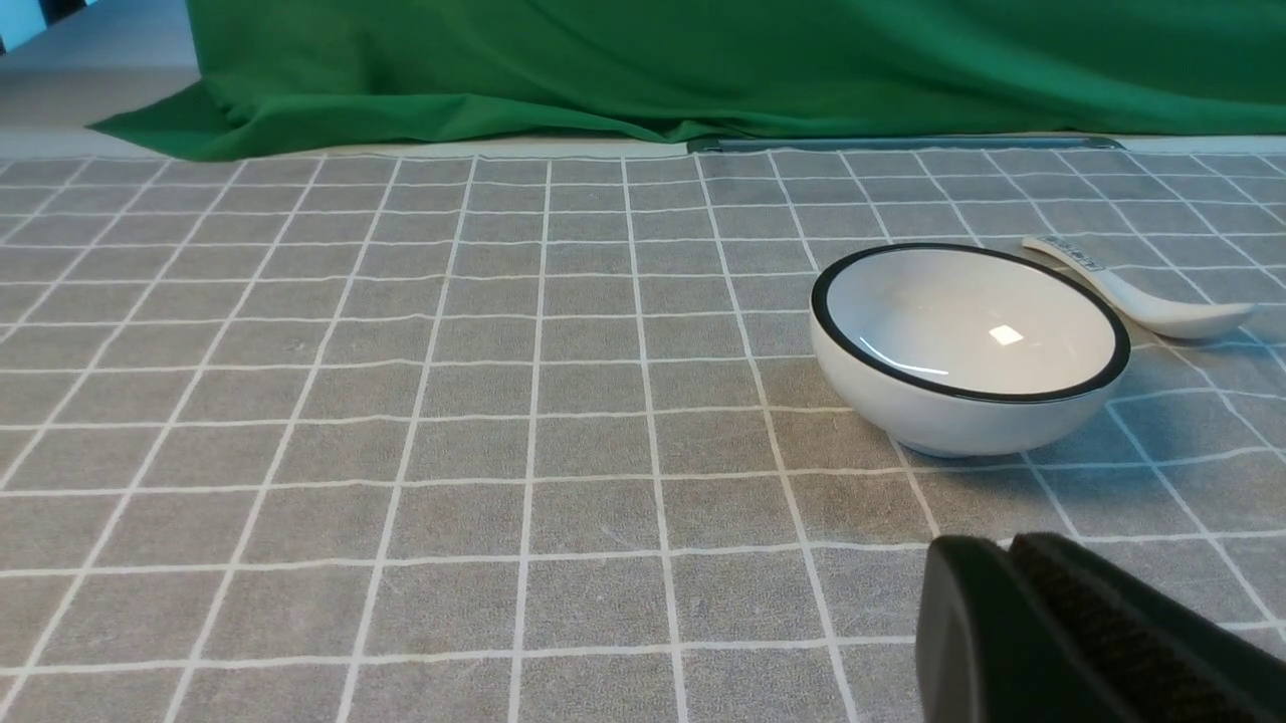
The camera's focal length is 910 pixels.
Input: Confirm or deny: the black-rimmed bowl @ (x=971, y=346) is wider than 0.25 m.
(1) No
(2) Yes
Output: 1
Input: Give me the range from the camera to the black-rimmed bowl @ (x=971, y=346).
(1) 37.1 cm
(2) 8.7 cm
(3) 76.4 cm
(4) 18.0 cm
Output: 1
